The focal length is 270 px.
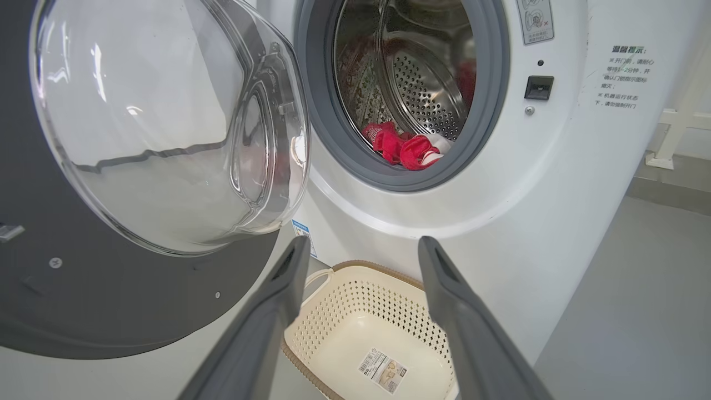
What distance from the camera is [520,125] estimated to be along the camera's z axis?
0.282 meters

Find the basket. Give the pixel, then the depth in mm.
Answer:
[356,300], 591 mm

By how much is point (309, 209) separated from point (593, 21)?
527mm

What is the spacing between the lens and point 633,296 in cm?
56.4

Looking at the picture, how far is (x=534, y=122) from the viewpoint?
27.1 cm

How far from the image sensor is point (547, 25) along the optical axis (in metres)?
0.227

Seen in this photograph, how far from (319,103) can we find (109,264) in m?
0.386

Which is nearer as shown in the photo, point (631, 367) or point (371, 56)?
point (631, 367)

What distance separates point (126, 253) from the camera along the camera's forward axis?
21.4 centimetres

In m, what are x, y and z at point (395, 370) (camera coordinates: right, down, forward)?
(0.076, 0.275, 0.504)

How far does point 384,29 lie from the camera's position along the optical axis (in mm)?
663

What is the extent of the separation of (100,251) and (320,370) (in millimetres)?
435

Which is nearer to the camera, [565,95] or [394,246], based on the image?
[565,95]

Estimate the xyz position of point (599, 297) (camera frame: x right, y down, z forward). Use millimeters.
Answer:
(538, 163, 576)

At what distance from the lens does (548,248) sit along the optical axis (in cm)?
31.1

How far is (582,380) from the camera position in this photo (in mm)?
452

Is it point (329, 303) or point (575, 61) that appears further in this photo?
point (329, 303)

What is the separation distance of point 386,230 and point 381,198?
60 millimetres
